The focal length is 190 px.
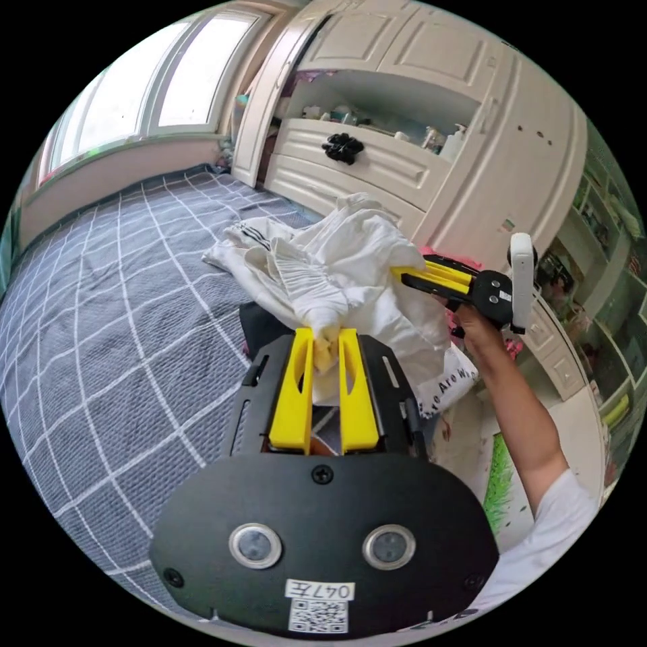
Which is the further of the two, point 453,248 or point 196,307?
point 453,248

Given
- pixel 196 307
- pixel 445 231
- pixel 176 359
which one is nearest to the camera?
pixel 176 359

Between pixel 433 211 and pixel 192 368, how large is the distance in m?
0.861

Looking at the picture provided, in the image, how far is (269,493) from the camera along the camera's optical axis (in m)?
0.041

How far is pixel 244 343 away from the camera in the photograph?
381mm

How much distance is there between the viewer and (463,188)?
0.439 metres

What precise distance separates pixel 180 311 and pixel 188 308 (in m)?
0.020

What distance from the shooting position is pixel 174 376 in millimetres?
288

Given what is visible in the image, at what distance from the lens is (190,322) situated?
1.194 ft

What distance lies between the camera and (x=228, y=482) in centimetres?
4.1

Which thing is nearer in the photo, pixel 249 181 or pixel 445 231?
pixel 445 231

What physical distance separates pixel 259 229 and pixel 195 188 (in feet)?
3.037

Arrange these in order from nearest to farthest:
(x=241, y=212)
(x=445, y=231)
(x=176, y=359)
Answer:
1. (x=176, y=359)
2. (x=445, y=231)
3. (x=241, y=212)

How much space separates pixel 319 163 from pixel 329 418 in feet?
3.408

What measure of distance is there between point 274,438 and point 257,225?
0.627 m

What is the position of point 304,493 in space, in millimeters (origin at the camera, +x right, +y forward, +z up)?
(-6, 41, -46)

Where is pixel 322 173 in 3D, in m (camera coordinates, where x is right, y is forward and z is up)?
(-0.024, 0.726, 0.747)

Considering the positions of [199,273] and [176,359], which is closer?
[176,359]

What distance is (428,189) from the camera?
1.725ft

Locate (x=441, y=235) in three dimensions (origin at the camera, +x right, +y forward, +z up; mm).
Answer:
(424, 582, 352)

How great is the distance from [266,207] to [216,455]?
1.042 metres

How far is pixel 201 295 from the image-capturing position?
413mm

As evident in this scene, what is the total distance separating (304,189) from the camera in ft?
2.692
